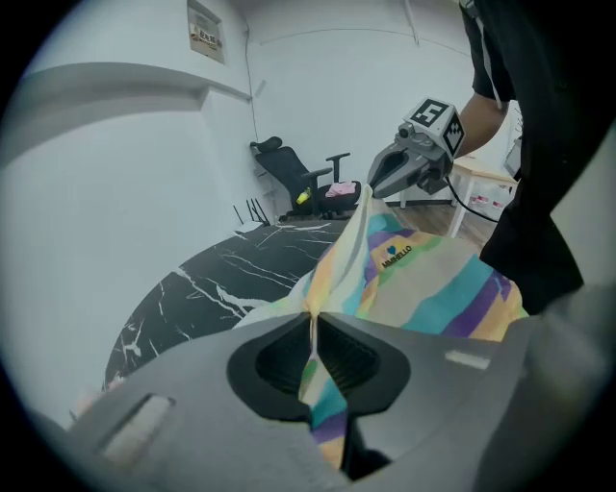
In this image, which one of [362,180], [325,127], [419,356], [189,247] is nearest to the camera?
[419,356]

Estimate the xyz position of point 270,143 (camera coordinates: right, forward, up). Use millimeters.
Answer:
(-380, 1215, 945)

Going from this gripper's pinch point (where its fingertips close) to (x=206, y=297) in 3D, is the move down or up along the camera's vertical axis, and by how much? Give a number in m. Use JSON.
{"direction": "down", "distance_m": 0.053}

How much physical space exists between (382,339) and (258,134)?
69.66 inches

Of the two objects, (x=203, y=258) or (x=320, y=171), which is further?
(x=320, y=171)

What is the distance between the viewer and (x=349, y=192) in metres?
1.109

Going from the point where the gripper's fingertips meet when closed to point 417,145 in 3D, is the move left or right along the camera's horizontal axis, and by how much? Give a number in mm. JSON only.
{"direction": "right", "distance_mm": 163}

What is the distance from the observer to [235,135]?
960mm

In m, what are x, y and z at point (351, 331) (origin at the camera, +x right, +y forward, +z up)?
(0.024, 0.075, -0.052)

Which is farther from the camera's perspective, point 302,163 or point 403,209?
point 403,209

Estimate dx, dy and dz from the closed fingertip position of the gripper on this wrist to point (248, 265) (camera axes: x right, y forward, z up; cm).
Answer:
(-13.7, 17.7, 0.3)

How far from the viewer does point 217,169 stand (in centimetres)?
87.3

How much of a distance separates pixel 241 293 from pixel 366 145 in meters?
1.781

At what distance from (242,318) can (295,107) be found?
1749 millimetres

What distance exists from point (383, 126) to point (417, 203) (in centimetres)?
111.9

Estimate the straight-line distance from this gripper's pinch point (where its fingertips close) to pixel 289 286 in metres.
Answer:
0.132

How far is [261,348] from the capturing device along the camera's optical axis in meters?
0.056

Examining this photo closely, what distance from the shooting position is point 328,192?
1173 mm

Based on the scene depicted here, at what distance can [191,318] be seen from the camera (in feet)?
0.647

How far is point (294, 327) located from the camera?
83 mm

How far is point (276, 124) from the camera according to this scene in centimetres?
122.7

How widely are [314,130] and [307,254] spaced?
1545 millimetres

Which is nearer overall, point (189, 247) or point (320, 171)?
point (189, 247)

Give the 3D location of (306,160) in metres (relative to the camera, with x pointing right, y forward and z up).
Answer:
(-0.044, 1.466, 0.886)

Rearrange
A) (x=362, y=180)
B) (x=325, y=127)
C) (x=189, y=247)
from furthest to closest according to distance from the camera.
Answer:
(x=362, y=180) > (x=325, y=127) > (x=189, y=247)

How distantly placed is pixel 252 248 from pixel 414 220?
183.4cm

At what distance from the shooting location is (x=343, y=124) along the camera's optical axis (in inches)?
49.14
